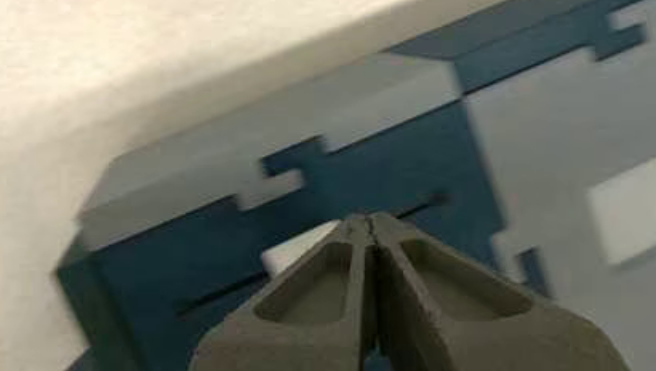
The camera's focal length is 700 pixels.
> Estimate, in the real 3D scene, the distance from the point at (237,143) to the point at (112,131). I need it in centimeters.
Around 9.2 cm, point to point.
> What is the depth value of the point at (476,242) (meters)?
Depth: 0.184 m.
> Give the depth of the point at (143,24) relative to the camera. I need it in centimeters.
About 23.9 cm.
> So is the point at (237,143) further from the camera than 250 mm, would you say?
no
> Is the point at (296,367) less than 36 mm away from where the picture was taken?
no
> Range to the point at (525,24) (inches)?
Its depth is about 6.9 in.
